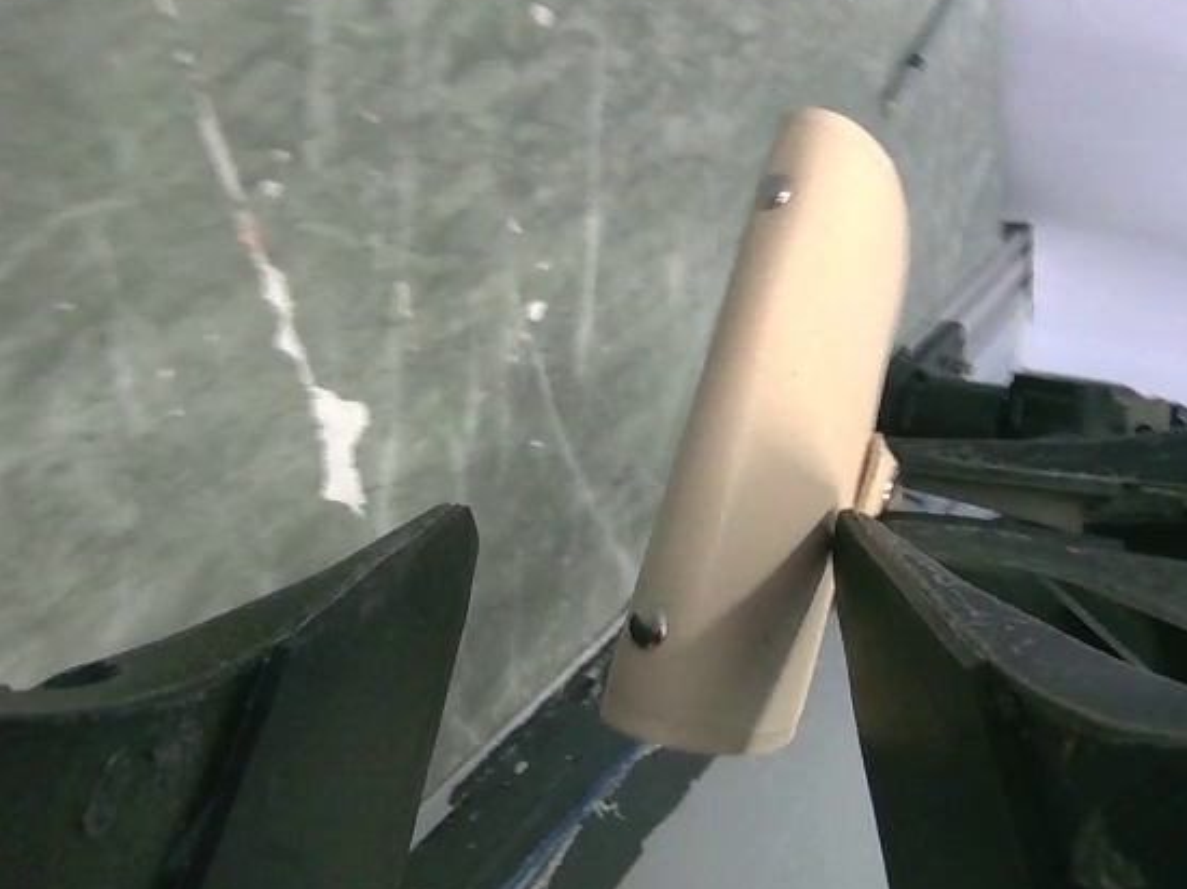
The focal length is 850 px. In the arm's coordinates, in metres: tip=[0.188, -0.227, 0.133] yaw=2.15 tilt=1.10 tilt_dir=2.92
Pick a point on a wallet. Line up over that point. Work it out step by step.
Wallet: at (784, 417)
Where the gripper would land: (299, 435)
Offset right in the picture ≈ 0.000 m
Offset up in the picture ≈ 0.022 m
Picture right, in the arm's axes = (cos(yaw), sin(yaw)) = (cos(2.15), sin(2.15)) = (-0.547, 0.837)
Picture up, in the arm's axes = (-sin(yaw), cos(yaw)) = (-0.837, -0.547)
Move = offset right · picture right + offset up · picture up = 0.000 · (-0.547, 0.837) + 0.022 · (-0.837, -0.547) = (-0.018, -0.012) m
New position = tip + move = (0.188, -0.227) + (-0.018, -0.012) = (0.170, -0.239) m
Distance to move = √((-0.018)² + (-0.012)²) = 0.022 m
Lined up to begin with (within 0.02 m)? 0.022 ≥ 0.02, so no
